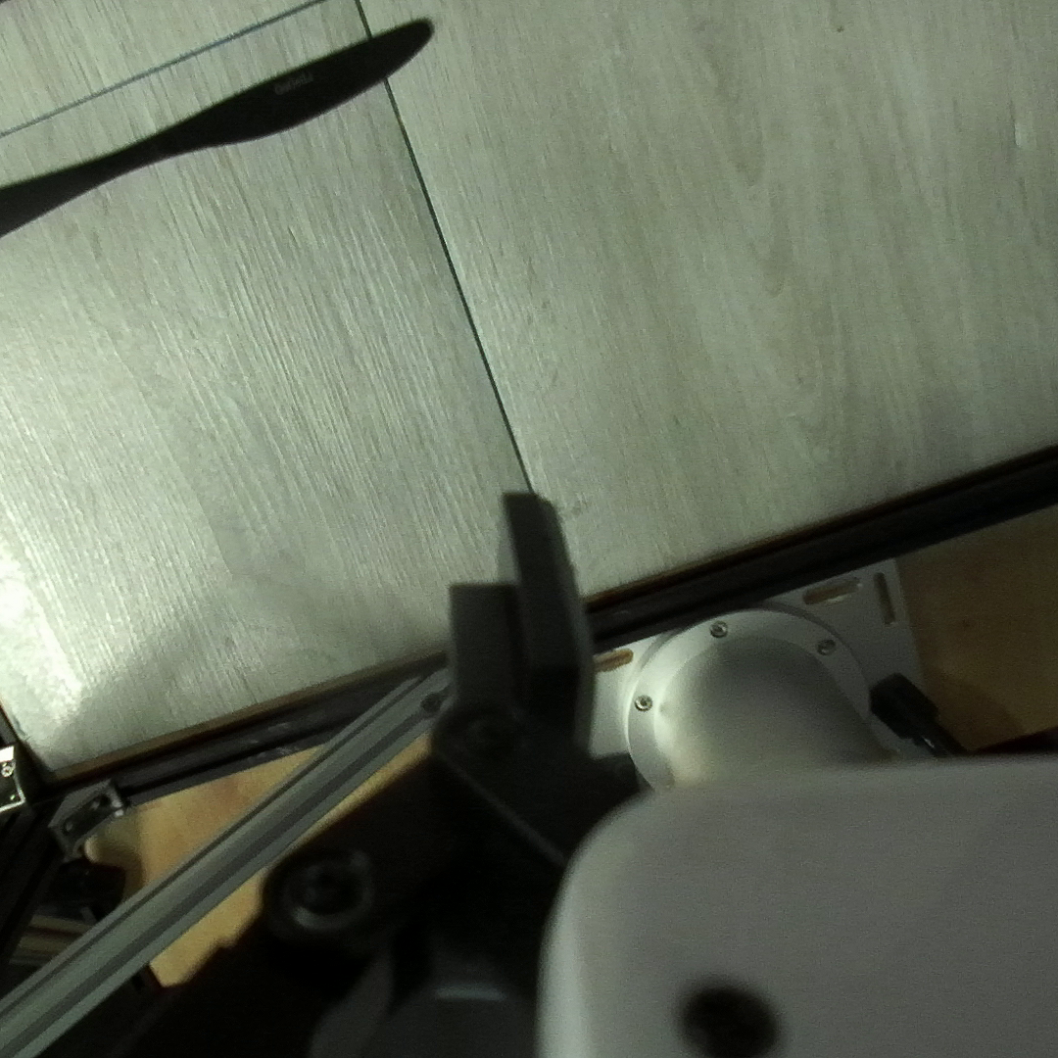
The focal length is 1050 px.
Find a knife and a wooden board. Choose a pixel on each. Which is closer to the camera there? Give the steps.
Knife: at (315, 86), depth ≈ 46.2 cm
Wooden board: at (166, 398), depth ≈ 51.2 cm
Depths: 46.2 < 51.2
Answer: knife
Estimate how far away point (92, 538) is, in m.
0.539
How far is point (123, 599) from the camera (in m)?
0.551
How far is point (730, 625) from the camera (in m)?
0.528
